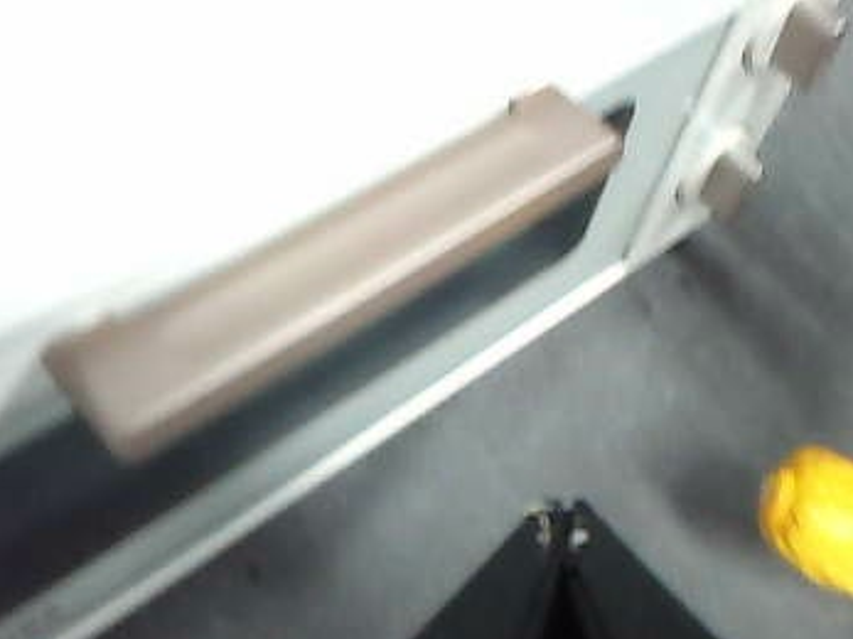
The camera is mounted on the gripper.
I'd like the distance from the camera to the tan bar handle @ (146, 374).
Around 21.8 centimeters.

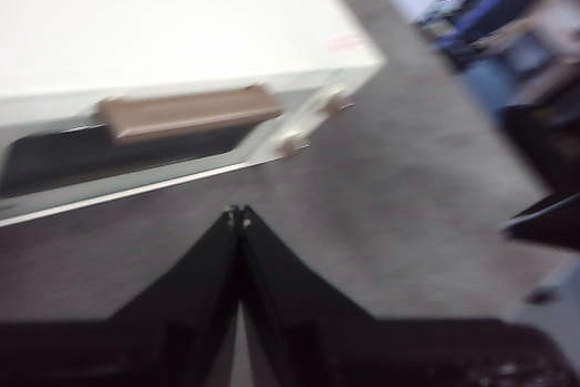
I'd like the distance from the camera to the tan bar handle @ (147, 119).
Around 29.7 centimeters.

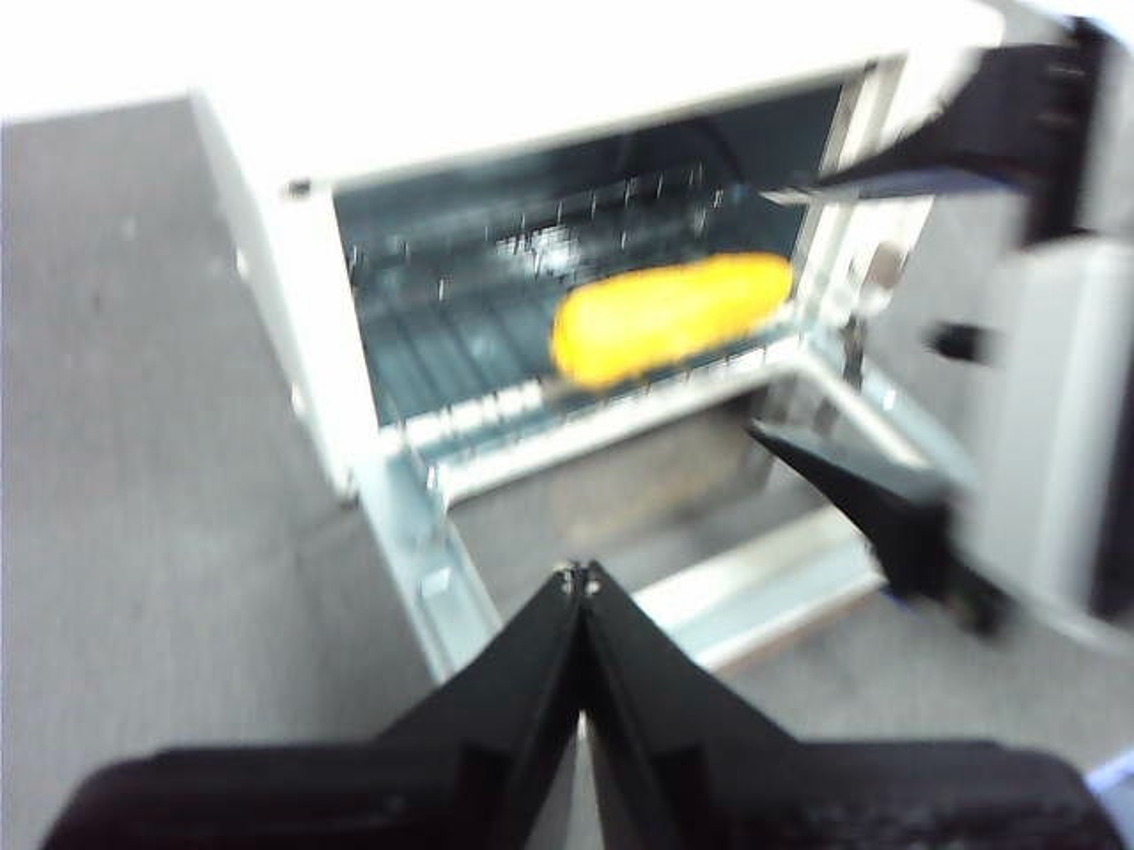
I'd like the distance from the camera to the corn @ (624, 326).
Around 38.2 centimeters.

